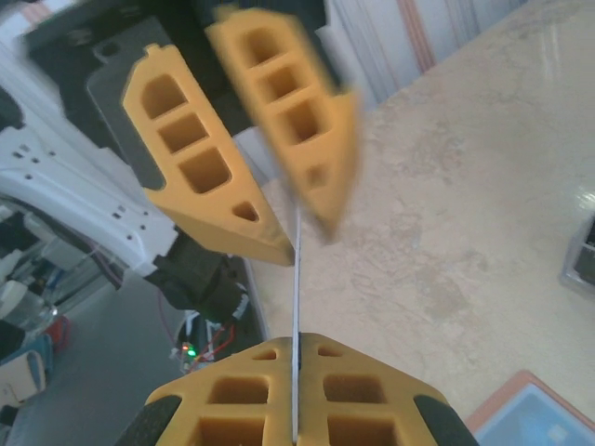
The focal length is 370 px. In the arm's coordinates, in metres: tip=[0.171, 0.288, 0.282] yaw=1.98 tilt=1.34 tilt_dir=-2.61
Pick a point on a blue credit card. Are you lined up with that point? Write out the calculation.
Blue credit card: pixel (532, 420)
Spot straight below the gripper: below the image
Error right in the image ≈ 0.054 m
Error up in the image ≈ 0.056 m
Image right, in the arm's axes = (cos(yaw), sin(yaw)) = (cos(1.98), sin(1.98)) = (-0.398, 0.917)
Image up, in the arm's axes = (-sin(yaw), cos(yaw)) = (-0.917, -0.398)
Move = error right × image right + error up × image up = 0.054 × (-0.398, 0.917) + 0.056 × (-0.917, -0.398) = (-0.073, 0.027) m
Goal = tip + move = (0.171, 0.288) + (-0.073, 0.027) = (0.098, 0.315) m
Length of the move = √((-0.073)² + 0.027²) = 0.078 m
Lined up (within 0.02 m)? 0.078 ≥ 0.02, so no
